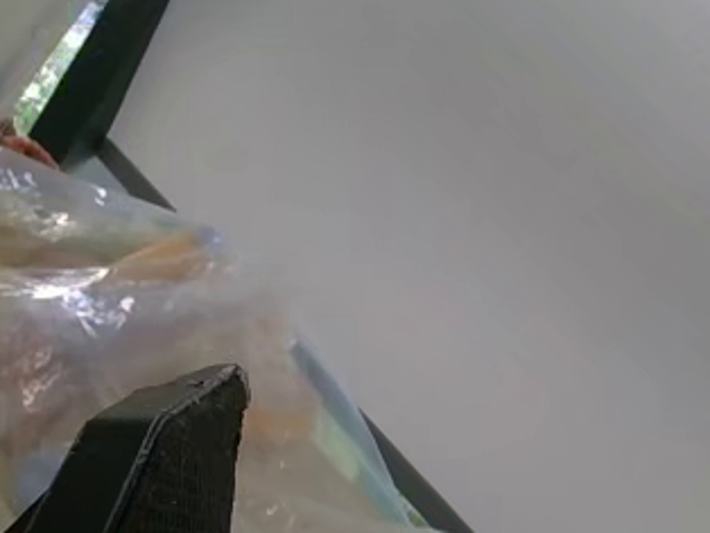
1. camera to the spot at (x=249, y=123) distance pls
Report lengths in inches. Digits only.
32.3
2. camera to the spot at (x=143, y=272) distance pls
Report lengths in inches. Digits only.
20.6
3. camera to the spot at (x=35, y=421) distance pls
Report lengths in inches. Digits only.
16.7
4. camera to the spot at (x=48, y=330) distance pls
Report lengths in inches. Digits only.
18.0
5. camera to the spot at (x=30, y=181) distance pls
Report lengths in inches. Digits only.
20.8
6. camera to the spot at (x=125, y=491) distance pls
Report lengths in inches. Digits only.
2.7
